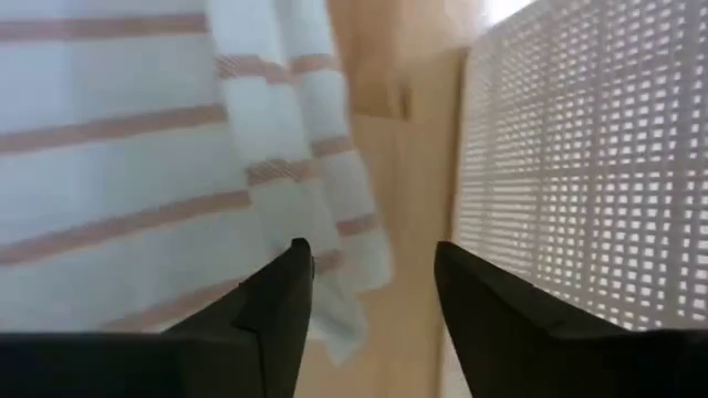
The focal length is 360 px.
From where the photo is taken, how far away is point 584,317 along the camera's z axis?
2.48 inches

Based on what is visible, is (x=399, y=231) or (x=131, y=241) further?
(x=399, y=231)

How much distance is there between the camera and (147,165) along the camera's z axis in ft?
0.42

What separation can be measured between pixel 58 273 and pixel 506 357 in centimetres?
13.8

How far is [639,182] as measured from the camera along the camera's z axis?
0.316ft

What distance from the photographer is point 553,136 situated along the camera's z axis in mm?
124

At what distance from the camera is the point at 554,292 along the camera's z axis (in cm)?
11.8

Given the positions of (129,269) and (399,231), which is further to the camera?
(399,231)

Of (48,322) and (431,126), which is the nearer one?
(48,322)

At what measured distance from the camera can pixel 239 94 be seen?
140mm

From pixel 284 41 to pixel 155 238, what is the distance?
93 mm

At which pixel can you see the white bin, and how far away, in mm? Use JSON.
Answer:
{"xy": [575, 166], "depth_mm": 115}

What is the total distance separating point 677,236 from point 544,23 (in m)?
0.09

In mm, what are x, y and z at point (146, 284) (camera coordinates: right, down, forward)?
(-75, 31, 130)

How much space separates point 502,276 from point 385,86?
11.5 centimetres

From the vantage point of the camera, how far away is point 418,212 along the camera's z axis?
0.18 meters

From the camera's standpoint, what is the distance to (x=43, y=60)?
0.374ft

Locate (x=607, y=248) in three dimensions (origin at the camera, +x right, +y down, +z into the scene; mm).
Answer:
(74, 14, 103)
